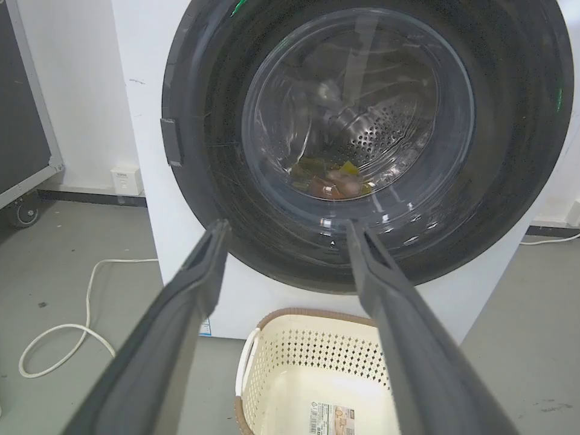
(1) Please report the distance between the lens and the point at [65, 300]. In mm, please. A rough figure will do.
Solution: 745
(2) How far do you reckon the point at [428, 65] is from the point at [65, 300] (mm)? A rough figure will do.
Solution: 929
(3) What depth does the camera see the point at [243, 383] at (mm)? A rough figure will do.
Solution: 444
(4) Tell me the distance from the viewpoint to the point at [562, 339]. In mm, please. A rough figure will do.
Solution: 710
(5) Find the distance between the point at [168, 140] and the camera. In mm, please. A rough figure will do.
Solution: 377
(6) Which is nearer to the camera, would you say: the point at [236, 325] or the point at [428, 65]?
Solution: point at [428, 65]
